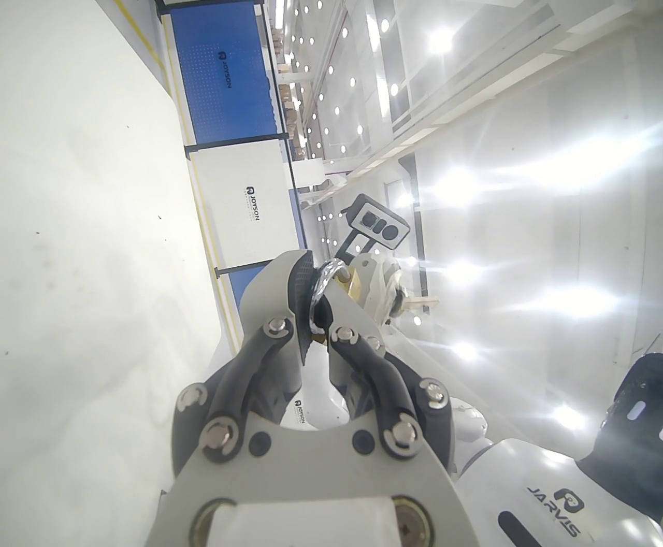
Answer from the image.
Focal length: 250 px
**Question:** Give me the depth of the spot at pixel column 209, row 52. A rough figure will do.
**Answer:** Approximately 2.46 m.

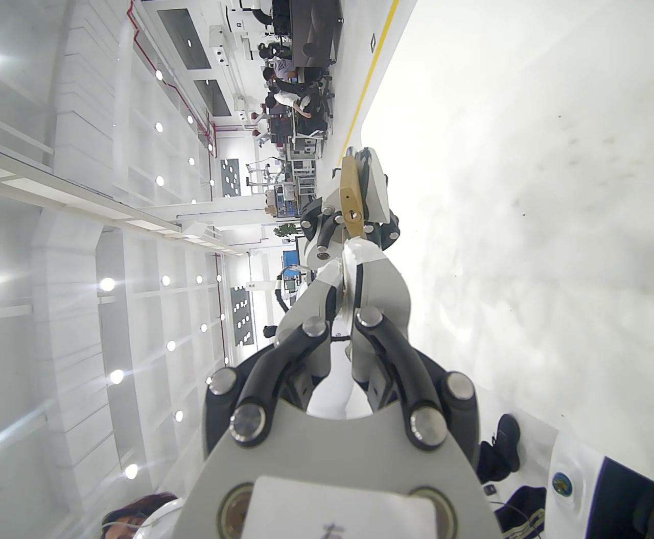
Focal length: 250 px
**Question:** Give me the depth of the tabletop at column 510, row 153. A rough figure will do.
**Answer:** Approximately 0.25 m.

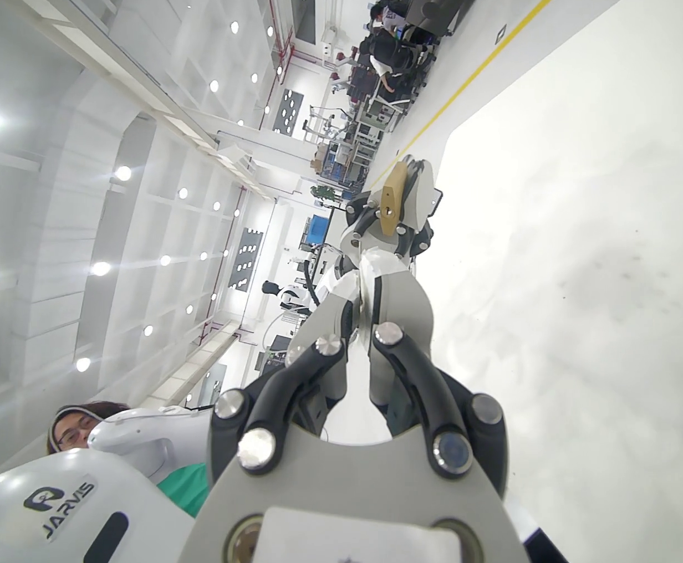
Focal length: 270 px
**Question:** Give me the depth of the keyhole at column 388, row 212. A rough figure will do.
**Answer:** Approximately 0.20 m.

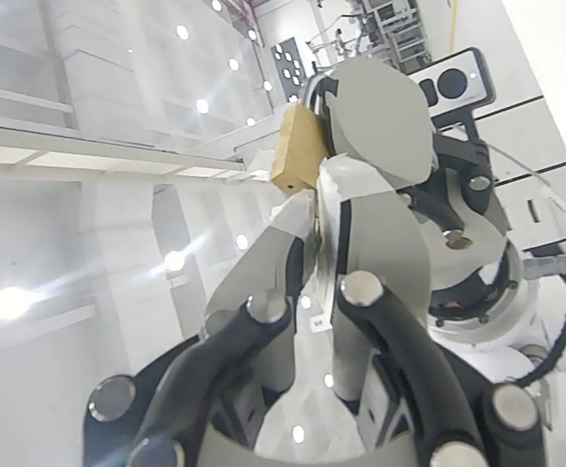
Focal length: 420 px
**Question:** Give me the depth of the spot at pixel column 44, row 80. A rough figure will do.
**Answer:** Approximately 3.90 m.

